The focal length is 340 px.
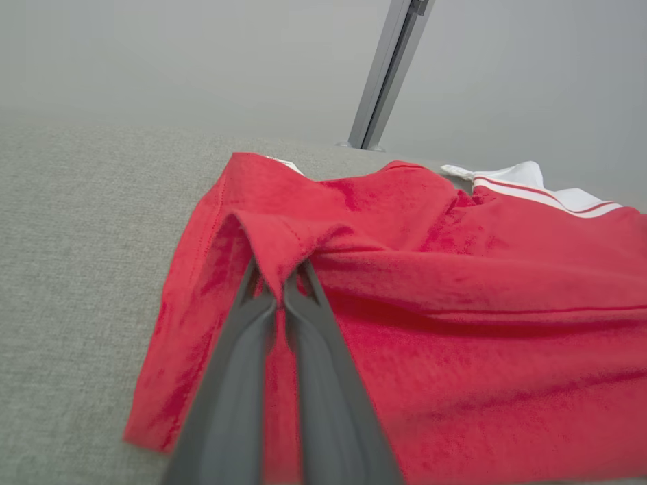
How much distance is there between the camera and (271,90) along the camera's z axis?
575mm

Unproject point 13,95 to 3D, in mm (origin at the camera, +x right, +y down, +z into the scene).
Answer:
(-552, -263, 519)

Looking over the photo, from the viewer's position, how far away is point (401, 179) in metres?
0.258

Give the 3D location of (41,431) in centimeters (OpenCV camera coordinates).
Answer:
(-10.0, 6.8, 10.8)

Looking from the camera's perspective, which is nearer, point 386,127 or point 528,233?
point 528,233

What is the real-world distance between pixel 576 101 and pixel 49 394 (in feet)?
2.795

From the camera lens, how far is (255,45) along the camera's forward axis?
523 mm

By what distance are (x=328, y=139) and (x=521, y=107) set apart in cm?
36.7

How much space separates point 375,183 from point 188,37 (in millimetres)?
452

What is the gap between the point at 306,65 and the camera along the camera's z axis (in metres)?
0.555

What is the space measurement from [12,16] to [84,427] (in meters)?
0.665

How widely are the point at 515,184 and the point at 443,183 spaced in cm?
11.4

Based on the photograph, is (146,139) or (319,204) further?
(146,139)

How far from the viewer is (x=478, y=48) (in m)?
0.576

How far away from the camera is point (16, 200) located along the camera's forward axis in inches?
7.18

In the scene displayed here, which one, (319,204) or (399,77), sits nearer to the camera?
(319,204)

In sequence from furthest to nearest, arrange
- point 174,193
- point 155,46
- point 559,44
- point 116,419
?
point 559,44
point 155,46
point 174,193
point 116,419

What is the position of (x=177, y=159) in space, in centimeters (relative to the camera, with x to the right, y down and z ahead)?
(-11.7, -6.6, 25.7)

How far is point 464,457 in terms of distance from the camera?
0.130 m

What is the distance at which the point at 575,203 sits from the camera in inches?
12.99

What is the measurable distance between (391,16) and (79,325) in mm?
594

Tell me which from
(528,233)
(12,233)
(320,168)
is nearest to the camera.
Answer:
(12,233)

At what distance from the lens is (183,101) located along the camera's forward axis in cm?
56.7
